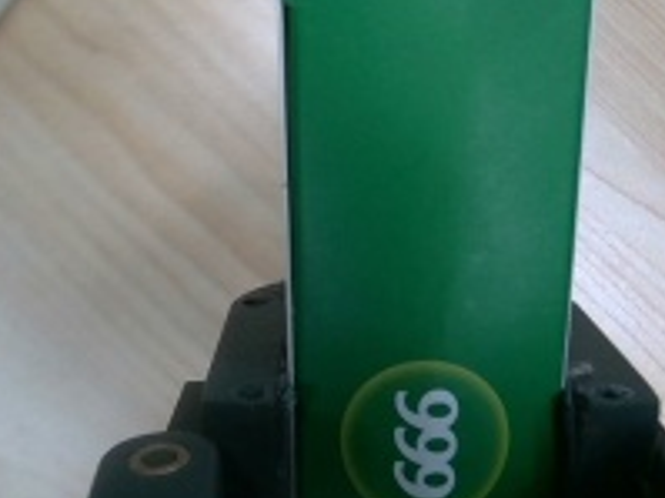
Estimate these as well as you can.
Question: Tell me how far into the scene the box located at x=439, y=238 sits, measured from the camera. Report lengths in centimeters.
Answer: 7.6 centimeters

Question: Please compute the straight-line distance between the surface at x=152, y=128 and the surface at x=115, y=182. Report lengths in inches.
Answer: 0.8 inches

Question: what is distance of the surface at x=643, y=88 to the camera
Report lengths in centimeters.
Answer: 23.8 centimeters

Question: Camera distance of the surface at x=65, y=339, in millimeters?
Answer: 236 millimeters

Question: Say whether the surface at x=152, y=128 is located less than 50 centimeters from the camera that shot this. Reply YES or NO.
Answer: YES

